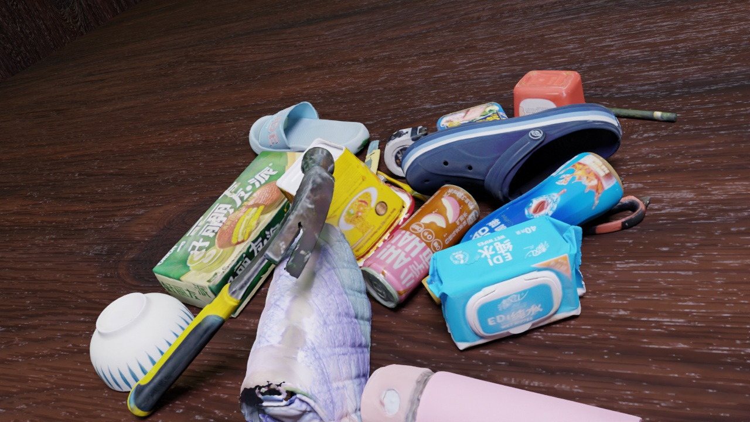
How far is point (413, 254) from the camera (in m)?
0.55
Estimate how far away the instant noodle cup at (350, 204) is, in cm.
61.8
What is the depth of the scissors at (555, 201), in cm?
61.1
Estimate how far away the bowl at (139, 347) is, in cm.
60.8
